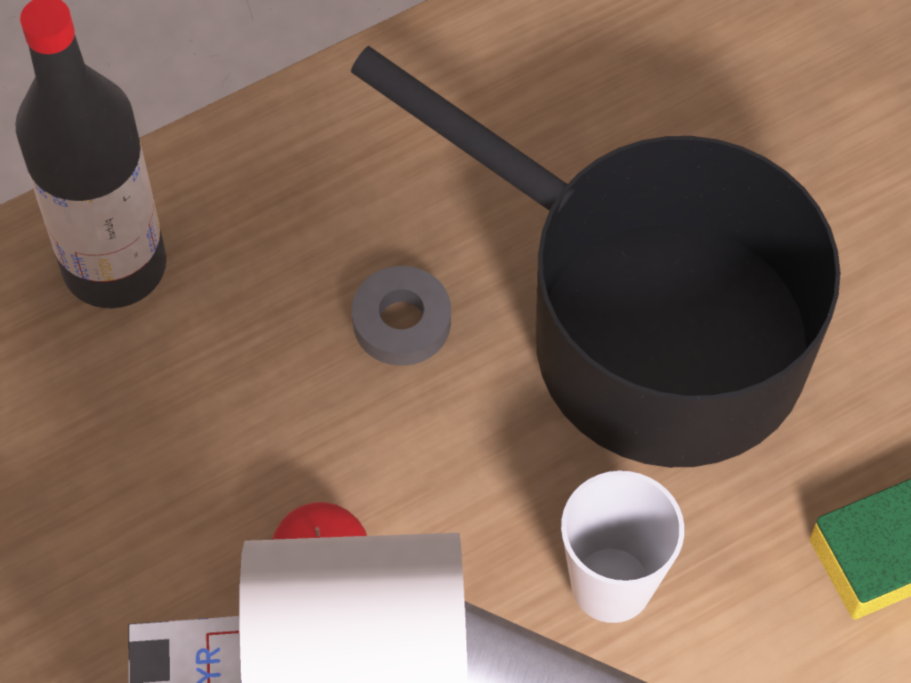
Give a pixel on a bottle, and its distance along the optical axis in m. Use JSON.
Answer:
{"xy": [87, 168], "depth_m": 1.375}

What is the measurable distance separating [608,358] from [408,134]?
0.236 metres

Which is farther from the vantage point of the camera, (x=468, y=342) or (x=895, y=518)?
(x=468, y=342)

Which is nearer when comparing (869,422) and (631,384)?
(631,384)

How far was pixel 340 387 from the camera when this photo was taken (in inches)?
59.57

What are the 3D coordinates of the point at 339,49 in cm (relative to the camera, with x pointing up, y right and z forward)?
(22.2, -8.8, 164.2)

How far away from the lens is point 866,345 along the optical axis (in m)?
1.530

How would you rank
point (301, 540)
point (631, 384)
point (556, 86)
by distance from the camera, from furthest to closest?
point (556, 86)
point (631, 384)
point (301, 540)

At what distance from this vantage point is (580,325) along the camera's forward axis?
1531mm

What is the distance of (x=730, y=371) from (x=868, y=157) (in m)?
0.211

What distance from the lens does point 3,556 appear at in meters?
1.454

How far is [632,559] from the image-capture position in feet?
4.762

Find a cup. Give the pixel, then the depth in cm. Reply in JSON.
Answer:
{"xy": [619, 542], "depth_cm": 144.7}

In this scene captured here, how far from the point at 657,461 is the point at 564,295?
14.4 cm

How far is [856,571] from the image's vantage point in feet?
4.634

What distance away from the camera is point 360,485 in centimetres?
147.9

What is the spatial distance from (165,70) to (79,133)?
3.609ft

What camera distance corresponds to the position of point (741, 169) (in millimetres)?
1486

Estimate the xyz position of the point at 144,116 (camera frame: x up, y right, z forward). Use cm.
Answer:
(25.2, -34.7, 241.2)
